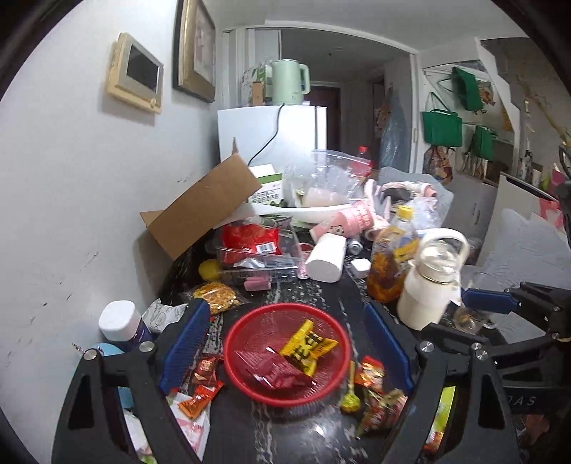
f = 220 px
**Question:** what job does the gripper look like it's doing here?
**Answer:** It looks like it's sorting small snack packets into or out of a round container.

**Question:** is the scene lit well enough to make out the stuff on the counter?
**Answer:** Yes, it's bright and the items on the counter are easy to make out.

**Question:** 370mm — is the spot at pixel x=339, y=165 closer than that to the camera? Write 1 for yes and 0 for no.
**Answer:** 0

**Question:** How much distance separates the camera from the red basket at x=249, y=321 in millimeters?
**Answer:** 335mm

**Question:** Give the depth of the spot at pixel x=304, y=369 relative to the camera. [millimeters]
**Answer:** 287mm

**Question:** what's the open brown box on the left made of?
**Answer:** cardboard

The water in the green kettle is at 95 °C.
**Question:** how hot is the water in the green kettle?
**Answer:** The water in the green kettle is at 95 °C.

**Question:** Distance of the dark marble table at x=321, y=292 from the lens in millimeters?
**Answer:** 467mm

